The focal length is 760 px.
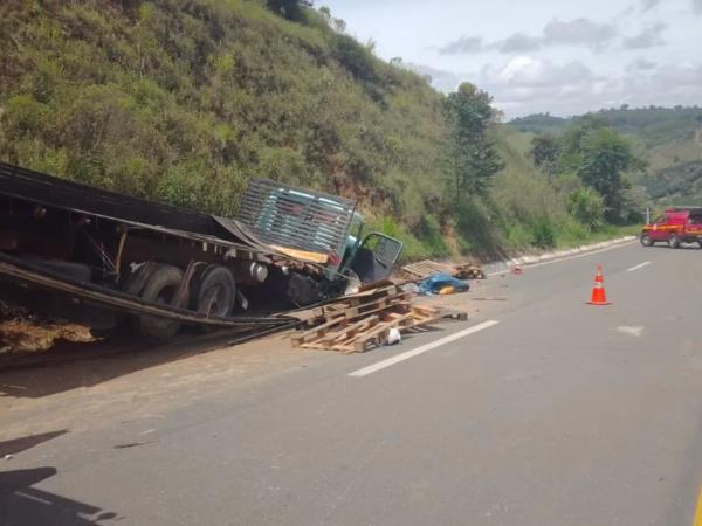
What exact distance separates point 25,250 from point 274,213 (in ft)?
15.4

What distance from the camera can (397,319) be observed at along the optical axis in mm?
10100

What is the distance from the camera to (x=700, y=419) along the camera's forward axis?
6.03 metres

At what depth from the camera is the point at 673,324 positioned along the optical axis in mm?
11040

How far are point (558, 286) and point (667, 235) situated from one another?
61.8 feet

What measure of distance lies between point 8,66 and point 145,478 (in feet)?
34.6

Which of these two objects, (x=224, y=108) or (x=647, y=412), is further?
(x=224, y=108)

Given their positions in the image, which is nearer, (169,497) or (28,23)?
(169,497)

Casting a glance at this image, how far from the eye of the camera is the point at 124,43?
1666 cm

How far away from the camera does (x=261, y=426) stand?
231 inches

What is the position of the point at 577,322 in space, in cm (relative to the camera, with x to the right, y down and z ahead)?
(339, 89, 1130)

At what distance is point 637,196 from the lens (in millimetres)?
53206

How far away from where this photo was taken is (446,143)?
2749 cm

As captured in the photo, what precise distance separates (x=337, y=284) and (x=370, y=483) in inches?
303

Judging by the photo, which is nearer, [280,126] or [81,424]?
[81,424]

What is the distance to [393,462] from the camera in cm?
504

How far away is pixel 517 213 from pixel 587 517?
28.9m

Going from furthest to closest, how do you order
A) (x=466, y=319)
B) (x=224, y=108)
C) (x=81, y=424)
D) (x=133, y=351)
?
(x=224, y=108) → (x=466, y=319) → (x=133, y=351) → (x=81, y=424)

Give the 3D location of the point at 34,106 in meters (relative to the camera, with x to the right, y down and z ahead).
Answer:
(-5.08, -2.51, 12.49)

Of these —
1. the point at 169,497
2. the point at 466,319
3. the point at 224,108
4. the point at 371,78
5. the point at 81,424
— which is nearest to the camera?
the point at 169,497

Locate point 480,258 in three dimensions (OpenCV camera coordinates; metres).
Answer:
(4.29, -0.14, 25.15)

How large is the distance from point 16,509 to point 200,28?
58.0 ft

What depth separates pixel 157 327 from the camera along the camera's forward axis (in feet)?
29.7
